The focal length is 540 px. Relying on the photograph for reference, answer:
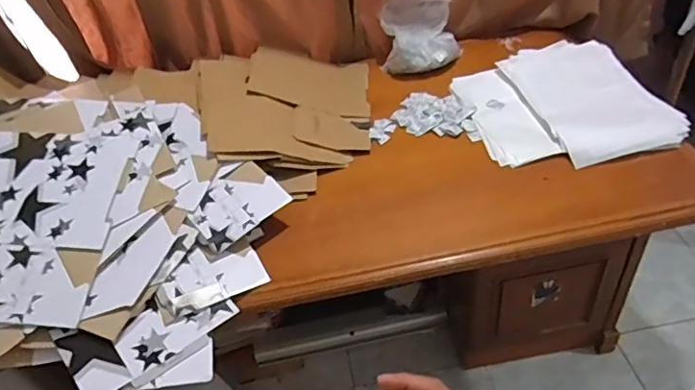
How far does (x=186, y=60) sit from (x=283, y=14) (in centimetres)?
31.0

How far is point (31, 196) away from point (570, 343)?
146.5cm

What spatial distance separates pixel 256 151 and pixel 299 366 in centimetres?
83.4

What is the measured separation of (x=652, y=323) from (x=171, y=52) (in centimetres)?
168.9

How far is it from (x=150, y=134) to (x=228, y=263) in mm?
365

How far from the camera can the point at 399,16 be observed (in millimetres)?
1530

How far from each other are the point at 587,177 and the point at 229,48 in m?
0.982

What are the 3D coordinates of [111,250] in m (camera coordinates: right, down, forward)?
(-0.447, 0.105, 1.006)

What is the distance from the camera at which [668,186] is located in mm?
1132

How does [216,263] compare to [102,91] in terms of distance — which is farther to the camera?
[102,91]

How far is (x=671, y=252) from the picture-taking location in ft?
6.183

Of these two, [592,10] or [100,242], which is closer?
[100,242]

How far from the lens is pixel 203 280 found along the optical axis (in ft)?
3.293

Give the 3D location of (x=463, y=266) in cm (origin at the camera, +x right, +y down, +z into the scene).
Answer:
(21.7, 13.6, 102.6)

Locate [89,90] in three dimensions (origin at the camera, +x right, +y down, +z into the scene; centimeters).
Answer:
(-63.9, -25.7, 131.6)

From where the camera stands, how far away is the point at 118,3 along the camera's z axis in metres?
1.425

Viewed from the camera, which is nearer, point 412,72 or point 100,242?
point 100,242

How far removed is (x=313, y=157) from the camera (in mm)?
1227

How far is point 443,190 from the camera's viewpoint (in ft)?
3.883

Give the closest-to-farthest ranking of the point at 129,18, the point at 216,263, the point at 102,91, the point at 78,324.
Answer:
the point at 78,324
the point at 216,263
the point at 102,91
the point at 129,18

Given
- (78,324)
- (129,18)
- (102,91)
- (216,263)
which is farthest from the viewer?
(129,18)

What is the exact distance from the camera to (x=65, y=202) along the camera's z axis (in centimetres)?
104.5

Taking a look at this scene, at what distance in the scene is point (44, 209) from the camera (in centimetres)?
103.5
